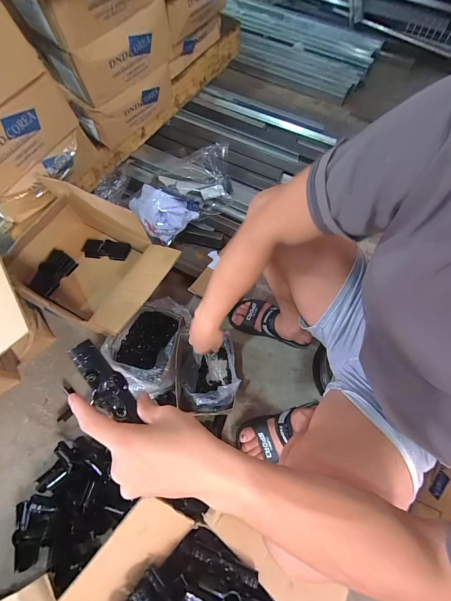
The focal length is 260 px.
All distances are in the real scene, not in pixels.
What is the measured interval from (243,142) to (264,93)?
18.59 inches

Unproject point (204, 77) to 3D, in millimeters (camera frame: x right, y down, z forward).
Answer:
(-83, -883, 1050)

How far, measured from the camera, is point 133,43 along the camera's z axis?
677 millimetres

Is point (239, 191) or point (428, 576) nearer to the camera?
point (428, 576)

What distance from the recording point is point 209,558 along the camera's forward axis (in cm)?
48.5

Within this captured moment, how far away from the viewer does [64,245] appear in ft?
3.08

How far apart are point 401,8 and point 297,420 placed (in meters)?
2.14

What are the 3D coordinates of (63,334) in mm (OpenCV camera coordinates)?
(-472, 100, 773)

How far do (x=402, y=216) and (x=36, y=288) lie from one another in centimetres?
90.5

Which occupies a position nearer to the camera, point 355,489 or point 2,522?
point 355,489

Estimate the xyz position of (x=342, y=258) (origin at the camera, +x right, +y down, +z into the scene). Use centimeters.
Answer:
(21.1, -7.6, 47.5)

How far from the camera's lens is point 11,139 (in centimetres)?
58.7

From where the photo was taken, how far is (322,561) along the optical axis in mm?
242

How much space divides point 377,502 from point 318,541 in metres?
0.08

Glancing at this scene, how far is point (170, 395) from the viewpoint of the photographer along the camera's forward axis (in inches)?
28.82

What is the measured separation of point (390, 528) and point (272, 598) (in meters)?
0.42

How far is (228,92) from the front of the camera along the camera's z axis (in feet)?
3.59

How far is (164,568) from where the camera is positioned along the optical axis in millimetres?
476

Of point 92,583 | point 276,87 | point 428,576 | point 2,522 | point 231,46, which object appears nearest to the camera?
point 428,576

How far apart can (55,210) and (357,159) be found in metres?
0.75

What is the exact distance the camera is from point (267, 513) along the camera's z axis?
23.6 cm

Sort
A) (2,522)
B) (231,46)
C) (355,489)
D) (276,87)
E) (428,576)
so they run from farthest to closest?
(276,87) > (231,46) > (2,522) > (355,489) > (428,576)

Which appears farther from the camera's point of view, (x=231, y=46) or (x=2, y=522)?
(x=231, y=46)
